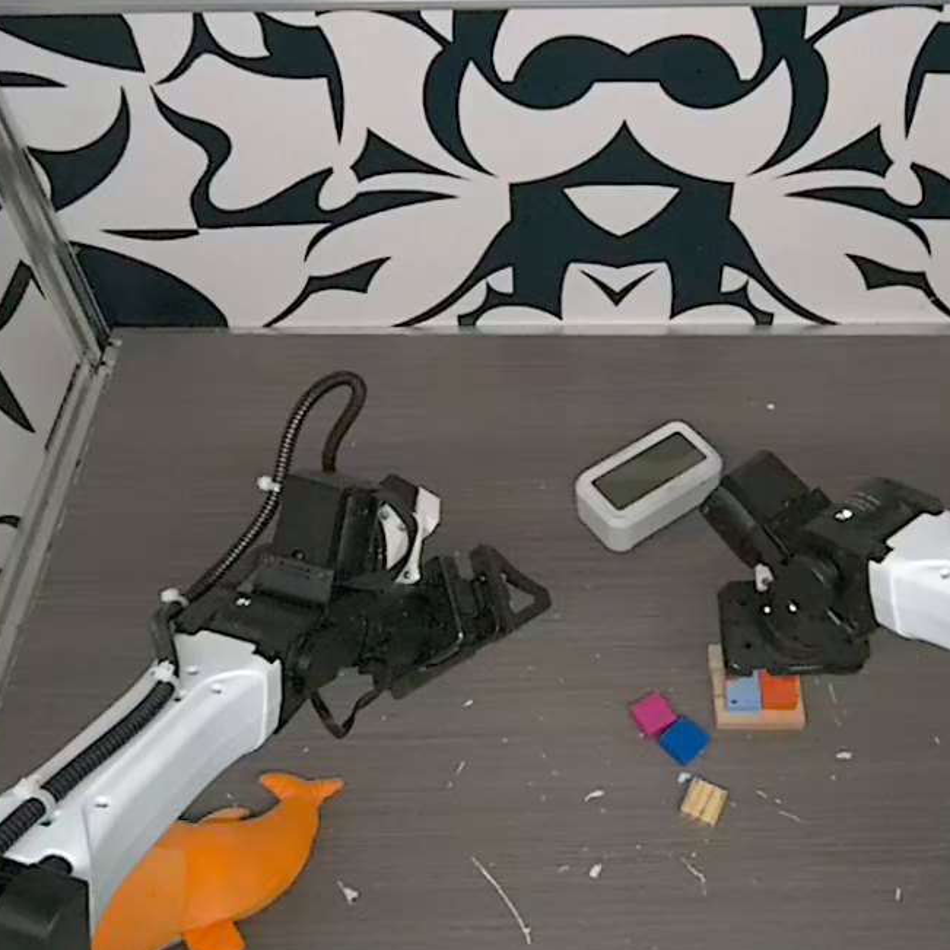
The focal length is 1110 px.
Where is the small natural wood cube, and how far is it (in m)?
(702, 801), 0.883 m
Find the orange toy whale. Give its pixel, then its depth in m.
(190, 887), 0.796 m
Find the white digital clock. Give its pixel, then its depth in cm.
(654, 480), 104.7 cm
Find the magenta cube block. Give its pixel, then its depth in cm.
(654, 715), 93.9 cm
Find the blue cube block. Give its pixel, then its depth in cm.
(683, 740), 93.1 cm
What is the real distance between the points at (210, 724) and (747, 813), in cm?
49.0
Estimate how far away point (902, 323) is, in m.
1.28
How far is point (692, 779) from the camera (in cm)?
89.8
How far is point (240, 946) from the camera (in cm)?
78.7
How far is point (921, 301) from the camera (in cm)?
125.8
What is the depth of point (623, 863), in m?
0.87
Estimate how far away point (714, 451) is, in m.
1.07
